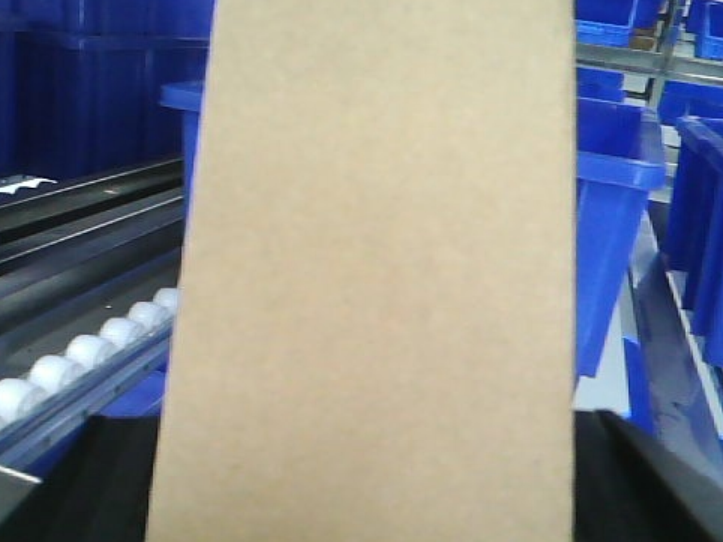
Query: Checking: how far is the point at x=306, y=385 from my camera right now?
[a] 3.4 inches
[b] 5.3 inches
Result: a
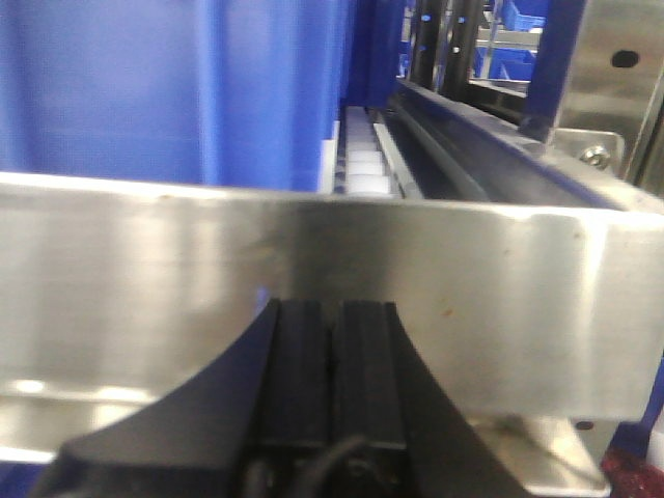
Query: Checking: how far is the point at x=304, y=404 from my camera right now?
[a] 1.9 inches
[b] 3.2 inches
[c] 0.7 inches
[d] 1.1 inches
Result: b
